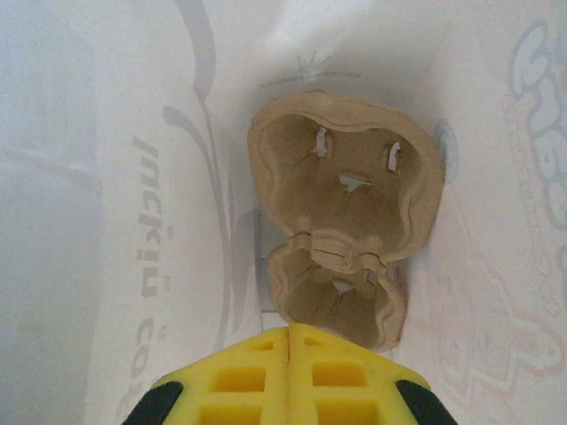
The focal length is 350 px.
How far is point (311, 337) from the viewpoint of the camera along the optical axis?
0.082 m

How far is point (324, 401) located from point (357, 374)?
0.047ft

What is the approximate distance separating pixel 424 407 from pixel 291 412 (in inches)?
0.85

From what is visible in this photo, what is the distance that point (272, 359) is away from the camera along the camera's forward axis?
0.072m

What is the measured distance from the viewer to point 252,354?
0.244ft

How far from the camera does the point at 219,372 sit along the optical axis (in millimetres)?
69

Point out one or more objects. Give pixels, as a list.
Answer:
- tray (345, 177)

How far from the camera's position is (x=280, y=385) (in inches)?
2.45

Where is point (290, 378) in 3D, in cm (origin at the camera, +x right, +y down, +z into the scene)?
(0.1, 3.1, 6.4)

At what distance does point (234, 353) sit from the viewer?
0.075 metres

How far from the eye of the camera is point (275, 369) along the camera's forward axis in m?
0.068

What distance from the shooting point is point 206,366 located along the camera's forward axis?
70 millimetres

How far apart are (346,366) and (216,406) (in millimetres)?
28

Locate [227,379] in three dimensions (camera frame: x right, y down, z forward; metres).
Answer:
(-0.012, 0.034, 0.071)

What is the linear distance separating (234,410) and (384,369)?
0.097 feet
